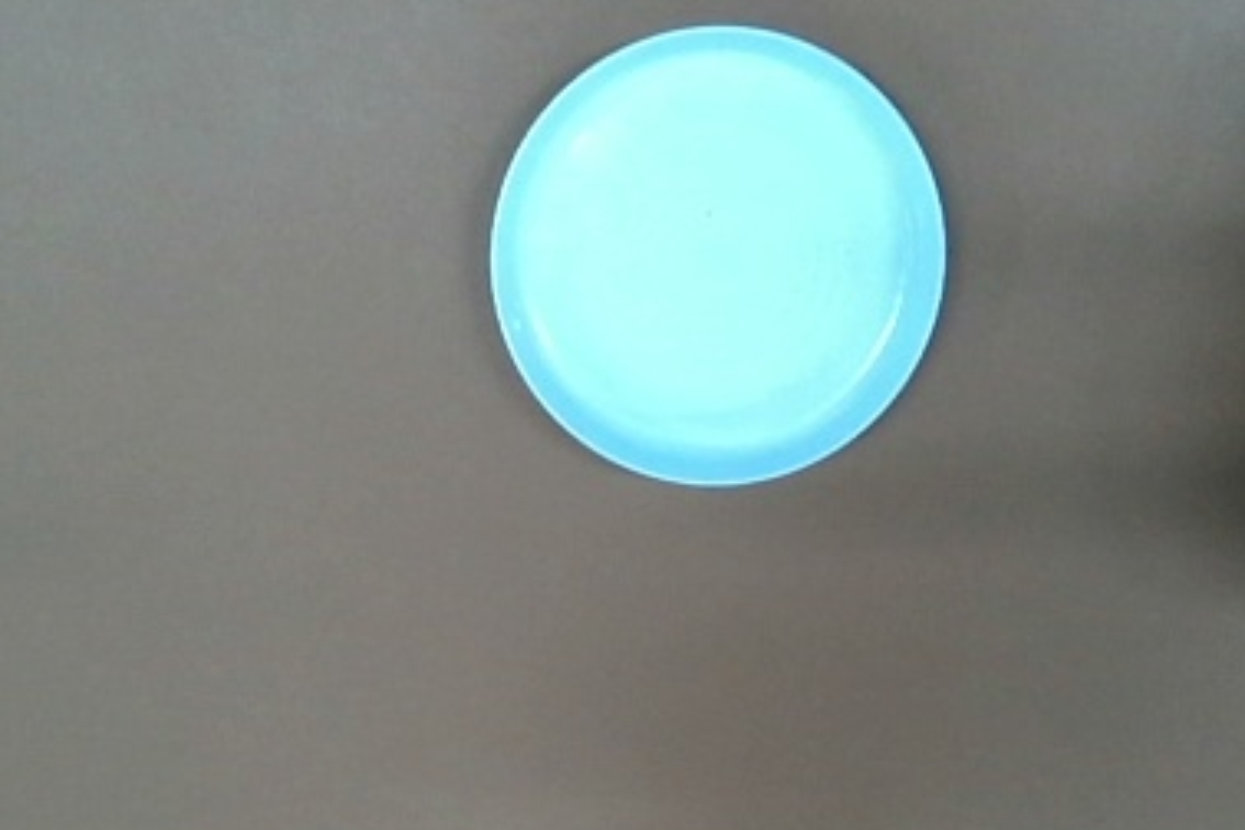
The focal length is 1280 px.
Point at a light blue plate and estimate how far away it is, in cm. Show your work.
Position in the image: (716, 222)
Endpoints: (718, 27), (718, 482)
Apparent span = 482 - 27 = 455 px
Real span ≈ 18.5 cm
Depth = focal length · real span / apparent span = 1280 · 18.5 / 455 = 52.0 cm
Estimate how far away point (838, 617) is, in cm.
58.7
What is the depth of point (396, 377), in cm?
55.9
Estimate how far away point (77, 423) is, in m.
0.568
